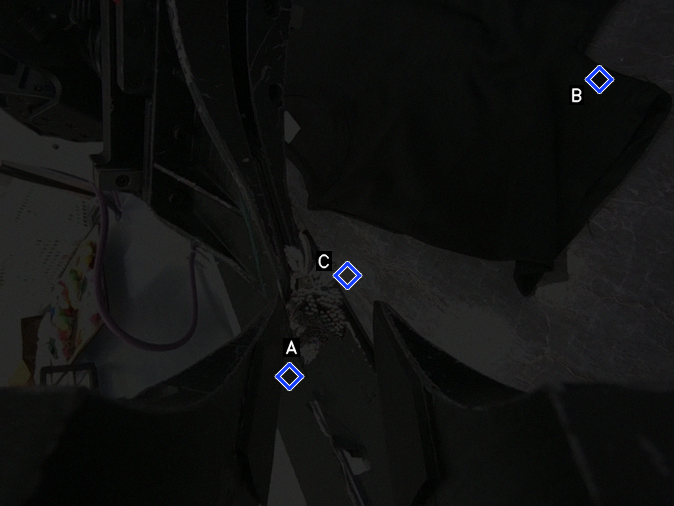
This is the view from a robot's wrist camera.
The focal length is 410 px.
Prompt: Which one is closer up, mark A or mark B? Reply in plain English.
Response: Mark B is closest.

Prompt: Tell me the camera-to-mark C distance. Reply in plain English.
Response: Estimated at 36.1 centimetres.

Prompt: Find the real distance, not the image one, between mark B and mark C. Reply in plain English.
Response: I'd say 22.7 centimetres.

